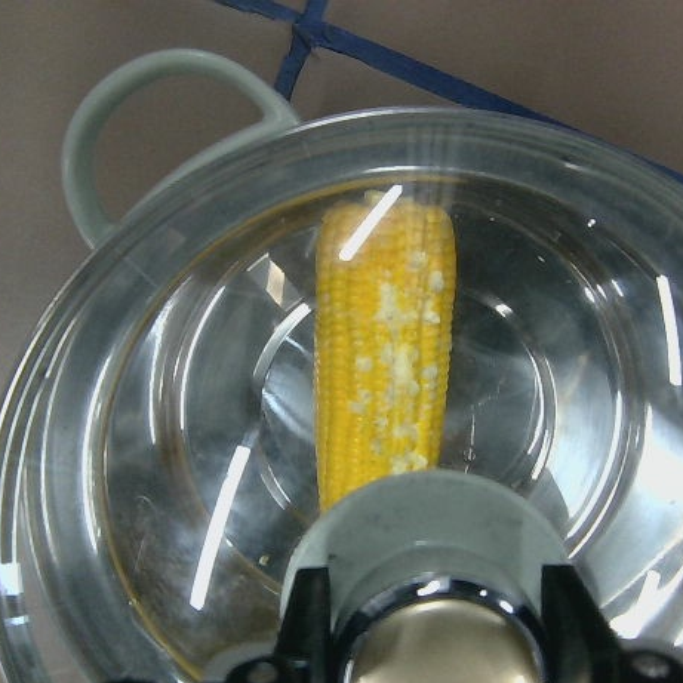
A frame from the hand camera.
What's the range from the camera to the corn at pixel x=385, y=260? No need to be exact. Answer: 0.23 m.
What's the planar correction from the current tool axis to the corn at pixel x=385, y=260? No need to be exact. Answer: Left 0.01 m, up 0.08 m.
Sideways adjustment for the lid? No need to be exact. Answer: Right 0.09 m.
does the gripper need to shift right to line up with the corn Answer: No.
